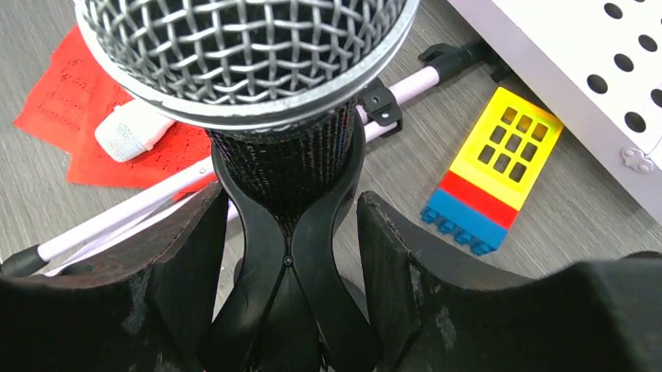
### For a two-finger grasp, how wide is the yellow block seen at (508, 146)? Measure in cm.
About 6.3 cm, judging by the image.

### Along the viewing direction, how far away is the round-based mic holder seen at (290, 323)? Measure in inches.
Maybe 4.5 in.

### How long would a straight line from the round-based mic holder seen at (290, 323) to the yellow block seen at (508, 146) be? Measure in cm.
roughly 29.9 cm

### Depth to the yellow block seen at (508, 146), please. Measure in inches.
Approximately 13.7 in.

